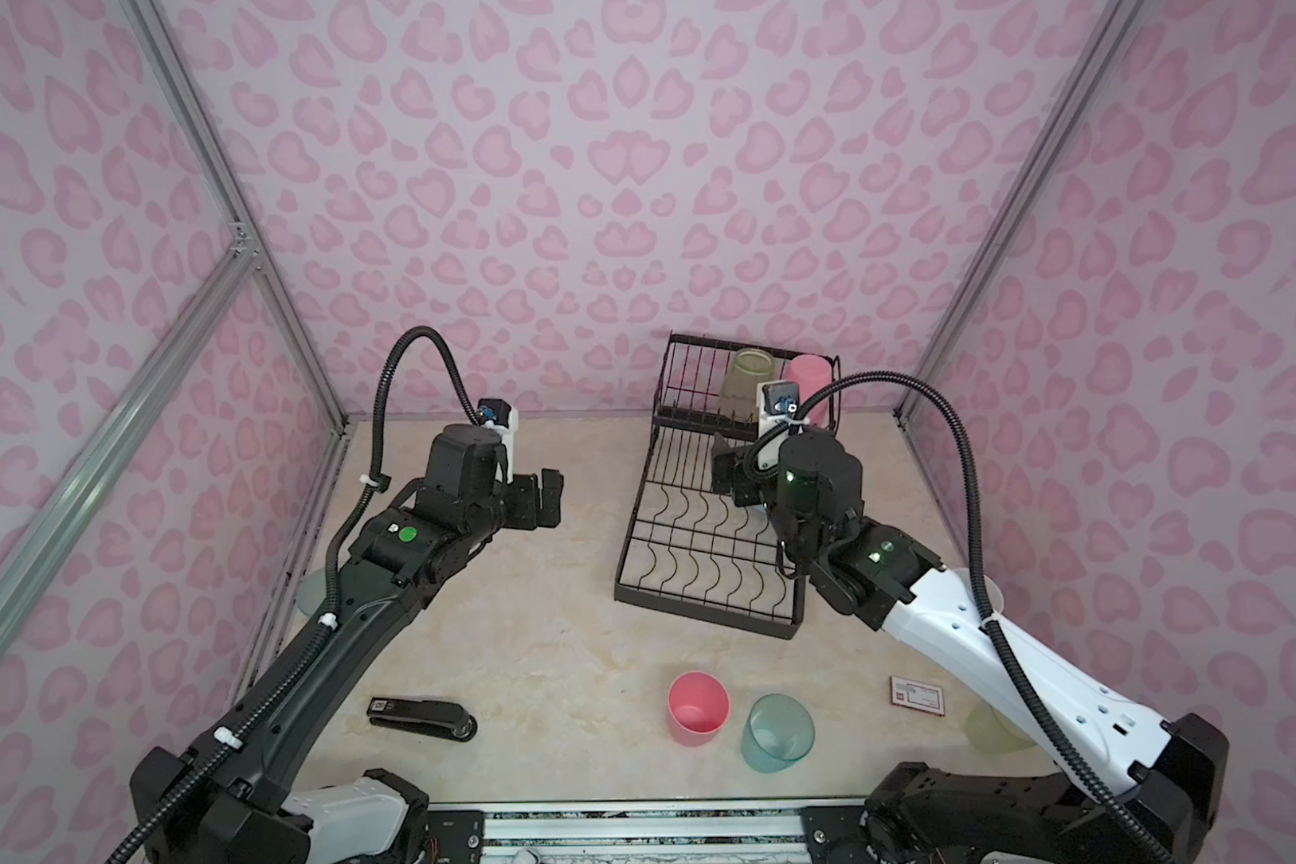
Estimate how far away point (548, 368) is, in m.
1.176
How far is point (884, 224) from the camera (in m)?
0.962
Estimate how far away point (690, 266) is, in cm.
101.6
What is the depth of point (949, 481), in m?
1.149
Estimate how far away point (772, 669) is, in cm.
89.6
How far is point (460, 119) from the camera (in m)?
0.846
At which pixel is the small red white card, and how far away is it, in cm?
(900, 691), 85.9 cm
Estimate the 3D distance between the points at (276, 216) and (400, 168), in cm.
22.2
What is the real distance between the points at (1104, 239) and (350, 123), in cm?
104.3
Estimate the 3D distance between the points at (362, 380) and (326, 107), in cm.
49.7
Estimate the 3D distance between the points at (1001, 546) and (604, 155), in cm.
90.6
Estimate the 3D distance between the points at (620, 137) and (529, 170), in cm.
14.3
